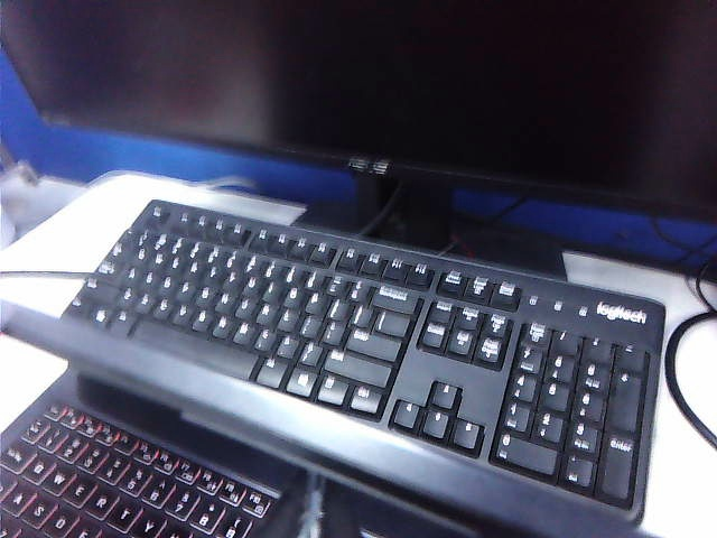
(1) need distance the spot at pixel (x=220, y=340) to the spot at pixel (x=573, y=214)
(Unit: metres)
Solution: 0.317 m
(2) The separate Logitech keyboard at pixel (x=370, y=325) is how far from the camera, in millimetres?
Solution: 362 mm
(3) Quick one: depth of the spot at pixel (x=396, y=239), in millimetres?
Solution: 406 mm
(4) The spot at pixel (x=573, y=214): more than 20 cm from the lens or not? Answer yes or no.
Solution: Yes
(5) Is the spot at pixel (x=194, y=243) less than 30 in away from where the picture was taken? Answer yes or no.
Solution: Yes
